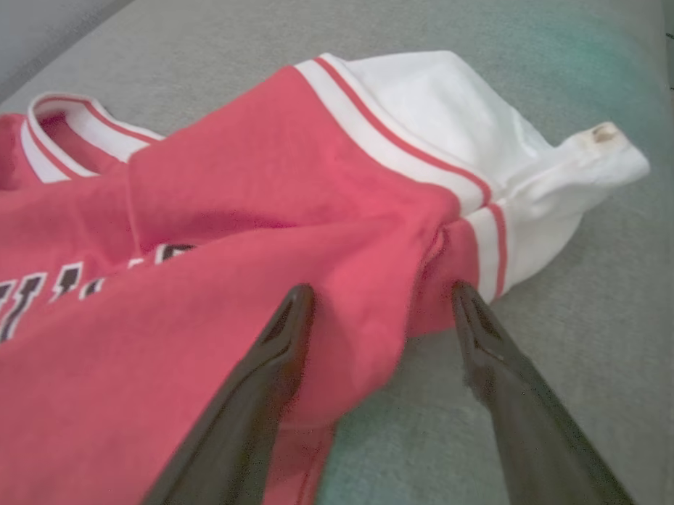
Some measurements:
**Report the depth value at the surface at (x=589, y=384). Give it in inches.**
About 4.5 inches

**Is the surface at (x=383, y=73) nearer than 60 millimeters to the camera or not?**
Nope

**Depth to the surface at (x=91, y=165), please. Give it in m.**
About 0.185 meters

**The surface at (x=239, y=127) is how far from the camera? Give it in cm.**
About 13.7 centimeters

